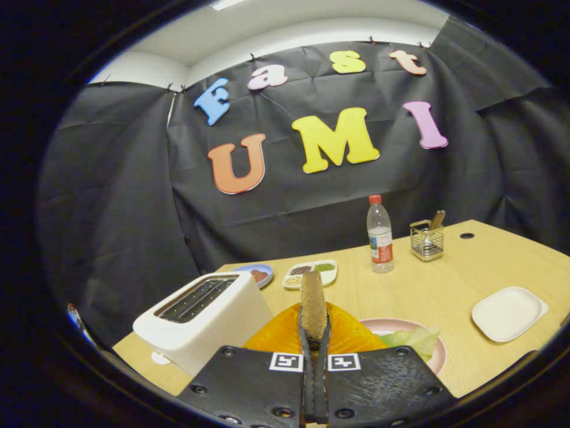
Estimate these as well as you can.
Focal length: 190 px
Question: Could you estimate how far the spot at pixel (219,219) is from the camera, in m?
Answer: Approximately 0.927 meters.

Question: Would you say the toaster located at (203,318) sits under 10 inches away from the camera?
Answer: yep

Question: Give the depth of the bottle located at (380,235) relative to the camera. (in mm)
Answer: The depth is 433 millimeters.

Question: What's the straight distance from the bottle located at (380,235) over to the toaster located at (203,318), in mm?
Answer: Approximately 432 millimeters.

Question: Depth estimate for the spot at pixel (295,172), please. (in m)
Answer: It's 0.858 meters away.

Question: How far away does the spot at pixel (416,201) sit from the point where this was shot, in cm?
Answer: 73.0 centimeters.

